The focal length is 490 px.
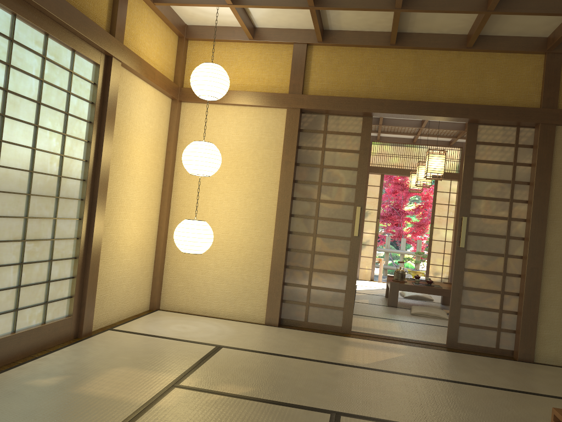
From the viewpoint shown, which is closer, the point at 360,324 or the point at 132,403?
the point at 132,403

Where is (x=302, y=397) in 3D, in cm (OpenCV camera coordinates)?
(13, 115, 300)

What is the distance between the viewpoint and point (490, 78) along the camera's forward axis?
471 cm

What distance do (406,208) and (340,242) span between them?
38.4 ft

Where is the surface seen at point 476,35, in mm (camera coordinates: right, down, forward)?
(1766, -1578, 4394)

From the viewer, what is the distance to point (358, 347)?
4.38 m

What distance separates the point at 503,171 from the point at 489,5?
1.65 meters

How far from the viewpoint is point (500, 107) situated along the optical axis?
4.62 metres

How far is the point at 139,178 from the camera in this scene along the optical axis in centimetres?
460

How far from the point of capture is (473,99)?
473cm

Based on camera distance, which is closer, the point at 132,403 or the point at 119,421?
the point at 119,421

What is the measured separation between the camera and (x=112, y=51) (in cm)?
380

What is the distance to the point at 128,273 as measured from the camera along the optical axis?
4.57m

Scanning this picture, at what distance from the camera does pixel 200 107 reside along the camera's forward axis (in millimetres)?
5198

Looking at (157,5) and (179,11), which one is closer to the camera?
(157,5)

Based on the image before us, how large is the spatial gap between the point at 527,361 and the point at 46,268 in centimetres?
420

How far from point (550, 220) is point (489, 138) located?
0.96m

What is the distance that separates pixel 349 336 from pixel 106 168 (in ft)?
9.09

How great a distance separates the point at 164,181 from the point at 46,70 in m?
2.04

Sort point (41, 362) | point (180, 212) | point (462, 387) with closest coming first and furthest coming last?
point (41, 362) < point (462, 387) < point (180, 212)

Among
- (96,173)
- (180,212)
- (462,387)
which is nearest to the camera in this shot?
(462,387)

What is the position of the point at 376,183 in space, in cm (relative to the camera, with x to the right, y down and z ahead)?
(201, -57, 1023)

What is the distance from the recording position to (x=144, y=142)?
15.2 feet
